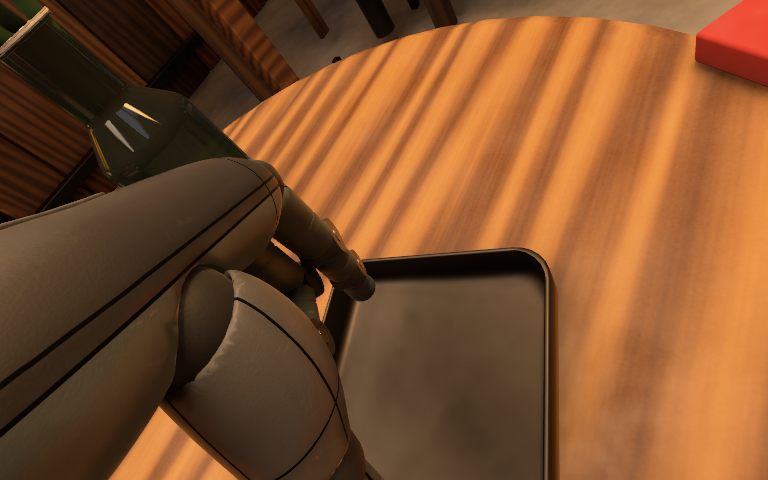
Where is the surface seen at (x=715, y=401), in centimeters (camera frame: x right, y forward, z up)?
(14.0, 17.4, -6.8)

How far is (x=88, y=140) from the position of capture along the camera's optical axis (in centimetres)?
205.4

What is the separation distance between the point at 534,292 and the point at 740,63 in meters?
0.180

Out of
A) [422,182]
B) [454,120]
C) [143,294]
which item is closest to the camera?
[143,294]

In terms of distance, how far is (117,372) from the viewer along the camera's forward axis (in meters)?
0.062

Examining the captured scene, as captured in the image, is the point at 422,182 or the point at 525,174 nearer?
the point at 525,174

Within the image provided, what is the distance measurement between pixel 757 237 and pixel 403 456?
0.680ft

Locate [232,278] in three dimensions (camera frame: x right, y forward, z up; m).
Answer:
(-0.033, 0.090, -0.008)

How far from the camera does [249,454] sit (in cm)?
8.7

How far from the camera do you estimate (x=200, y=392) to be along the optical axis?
0.080 m

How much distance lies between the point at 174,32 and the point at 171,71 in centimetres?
24.8

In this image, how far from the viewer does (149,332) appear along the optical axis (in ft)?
0.226

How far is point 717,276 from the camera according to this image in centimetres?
19.8

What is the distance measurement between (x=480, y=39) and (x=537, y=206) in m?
0.218

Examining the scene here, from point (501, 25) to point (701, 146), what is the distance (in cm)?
23.2

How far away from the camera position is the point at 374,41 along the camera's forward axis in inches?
65.01

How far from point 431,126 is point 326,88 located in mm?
197

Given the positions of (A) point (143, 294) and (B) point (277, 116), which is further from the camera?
(B) point (277, 116)

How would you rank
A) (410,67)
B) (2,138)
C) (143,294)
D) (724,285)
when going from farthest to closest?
1. (2,138)
2. (410,67)
3. (724,285)
4. (143,294)

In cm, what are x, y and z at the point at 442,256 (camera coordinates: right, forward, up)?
(3.5, 24.9, -1.0)

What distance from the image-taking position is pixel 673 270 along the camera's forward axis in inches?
8.21

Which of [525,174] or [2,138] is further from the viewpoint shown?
[2,138]

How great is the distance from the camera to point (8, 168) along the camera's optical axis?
1841 millimetres
